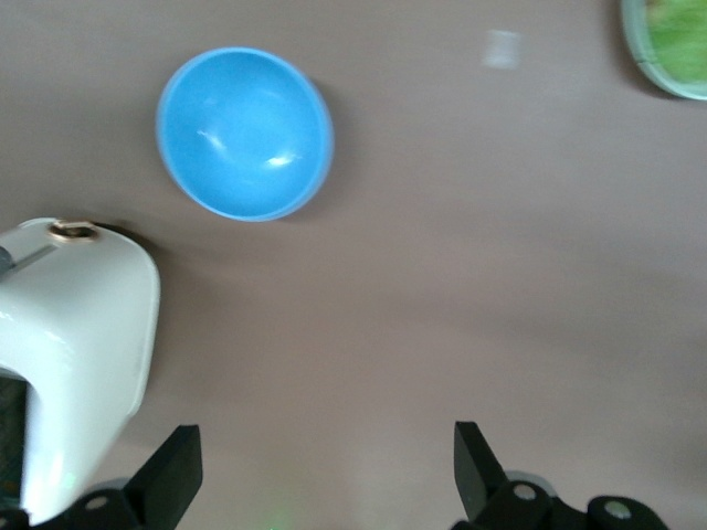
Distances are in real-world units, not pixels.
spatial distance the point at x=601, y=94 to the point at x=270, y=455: 0.544 meters
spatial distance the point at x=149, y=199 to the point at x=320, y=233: 0.168 meters
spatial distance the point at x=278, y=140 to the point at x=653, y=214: 0.396 meters
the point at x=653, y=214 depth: 0.452 meters
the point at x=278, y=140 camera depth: 0.391 meters
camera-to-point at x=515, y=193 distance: 0.433 meters
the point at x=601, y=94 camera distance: 0.403 meters
